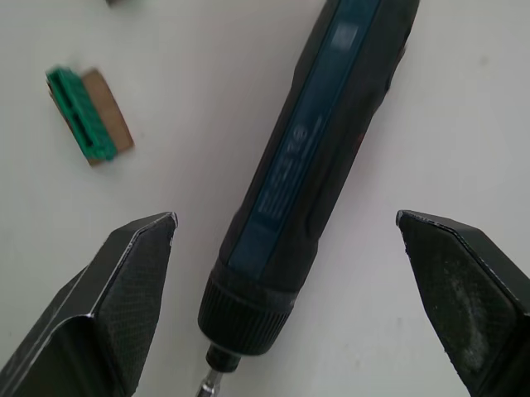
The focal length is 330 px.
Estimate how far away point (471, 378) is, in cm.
6.8
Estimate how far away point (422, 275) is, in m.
0.088
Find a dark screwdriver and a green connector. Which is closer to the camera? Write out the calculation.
Dark screwdriver: at (311, 174), depth ≈ 12.2 cm
Green connector: at (89, 124), depth ≈ 15.3 cm
Comparison: 12.2 < 15.3
Closer: dark screwdriver
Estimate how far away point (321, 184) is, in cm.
12.4
